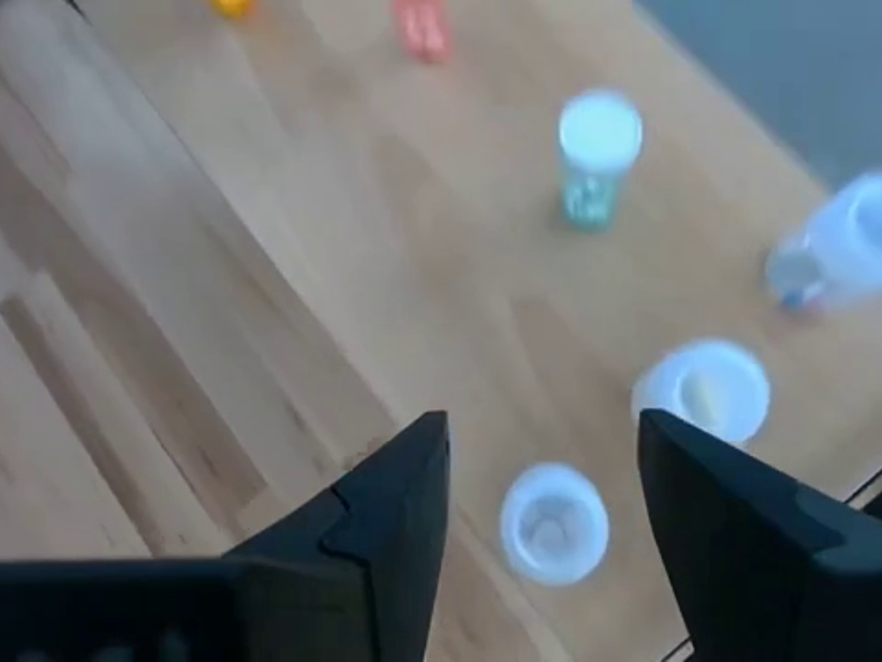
Q: Would the tool's pointing direction hit within 2 centimetres of the white cap at (601,131)? Answer in JSON.
A: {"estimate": false}
Q: Would the tool's pointing direction hit within 4.4 centimetres of the white bottle at (866,241)? Answer in JSON.
A: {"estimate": false}
Q: How deep is the white cap at (601,131) relative to the fingertips, in the gripper's pointing direction, in centimeters? Answer in JSON.
A: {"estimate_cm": 10.4}
Q: find the forward offset of the white bottle at (866,241) from the fingertips along the approach axis
In centimeters, please. Answer in JSON.
A: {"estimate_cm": 8.3}
